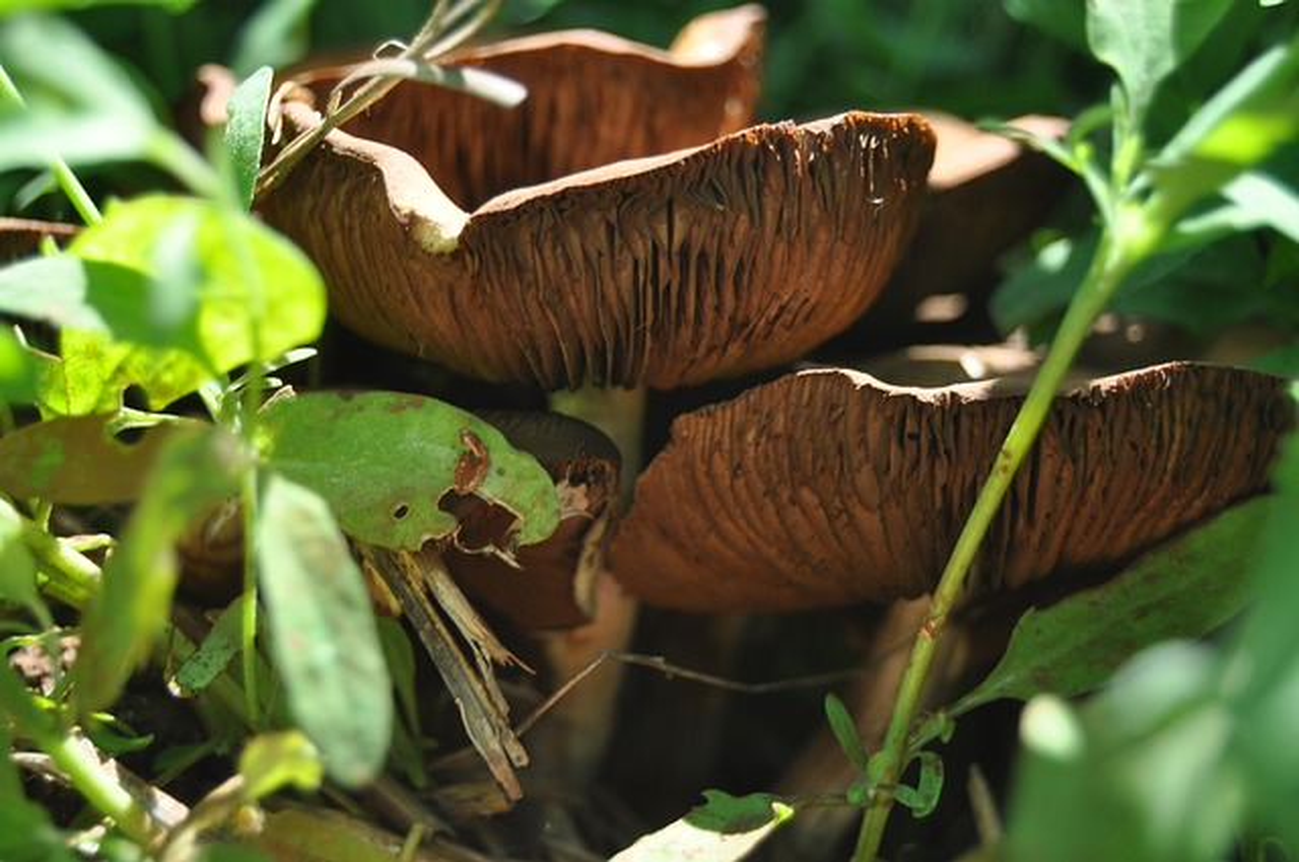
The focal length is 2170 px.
Camera-to-mushroom stem at (607, 605) range?
27.9cm or so.

Say the depth of the leaf with holes at (402, 465).
The camera is 22.0cm from the leaf with holes at (402, 465).

What's the camera's distance to the large mushroom cap at (920, 485)?
23.5cm, roughly.

Has the broad green leaf at (1129, 613) got more than 50cm of space between it and the camera? Return a boolean.
false

Find the distance between the surface at (786, 662) and the camera.
Its depth is about 31.3cm.

For this image, determine the depth of the surface at (555, 656).
28.1cm, roughly.

How far is the mushroom stem at (607, 605) from the leaf with holes at (402, 465)?
approx 6.5cm

